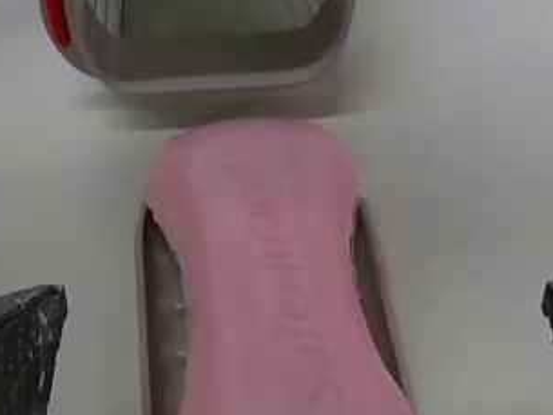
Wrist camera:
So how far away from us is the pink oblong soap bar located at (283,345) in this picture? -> 12.0 cm
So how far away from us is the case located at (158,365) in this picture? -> 13.6 cm
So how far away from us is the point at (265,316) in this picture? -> 12.3 cm
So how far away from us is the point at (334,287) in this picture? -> 13.0 cm
